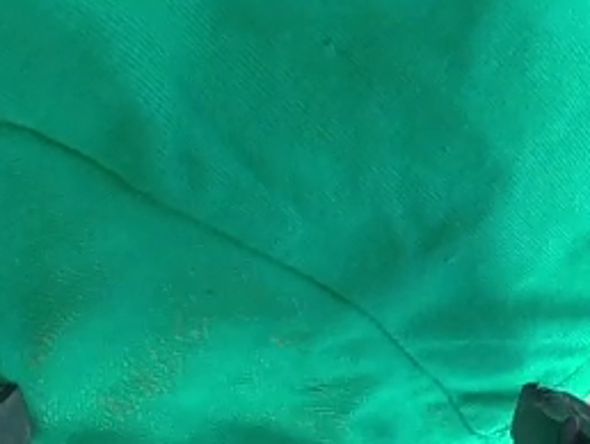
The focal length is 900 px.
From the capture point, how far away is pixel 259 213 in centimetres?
14.8

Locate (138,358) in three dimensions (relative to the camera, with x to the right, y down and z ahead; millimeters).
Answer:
(-26, 23, 147)

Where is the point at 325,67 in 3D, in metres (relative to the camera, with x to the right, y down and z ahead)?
(0.005, -0.024, 0.141)

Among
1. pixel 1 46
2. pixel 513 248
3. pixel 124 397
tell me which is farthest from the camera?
pixel 513 248

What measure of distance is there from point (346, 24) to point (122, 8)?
35 millimetres

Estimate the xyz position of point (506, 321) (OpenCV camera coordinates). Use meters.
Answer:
(0.041, 0.020, 0.175)

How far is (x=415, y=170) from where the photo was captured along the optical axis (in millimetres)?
156

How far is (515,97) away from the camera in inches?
6.20

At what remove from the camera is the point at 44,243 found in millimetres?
134

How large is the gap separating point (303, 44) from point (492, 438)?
0.098m

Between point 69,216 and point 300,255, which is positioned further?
point 300,255

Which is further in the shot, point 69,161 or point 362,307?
point 362,307

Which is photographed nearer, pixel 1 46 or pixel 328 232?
pixel 1 46

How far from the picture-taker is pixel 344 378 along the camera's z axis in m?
0.169

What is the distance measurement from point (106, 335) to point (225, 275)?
0.072 feet

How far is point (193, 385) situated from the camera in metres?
0.155

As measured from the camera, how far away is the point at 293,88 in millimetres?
141

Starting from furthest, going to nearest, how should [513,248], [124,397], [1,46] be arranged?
[513,248] > [124,397] > [1,46]

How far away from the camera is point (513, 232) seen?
169mm

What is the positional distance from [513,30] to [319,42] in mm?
35

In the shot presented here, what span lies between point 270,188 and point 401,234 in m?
0.028

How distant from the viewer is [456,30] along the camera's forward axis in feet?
0.485

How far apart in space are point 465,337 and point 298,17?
0.073 meters
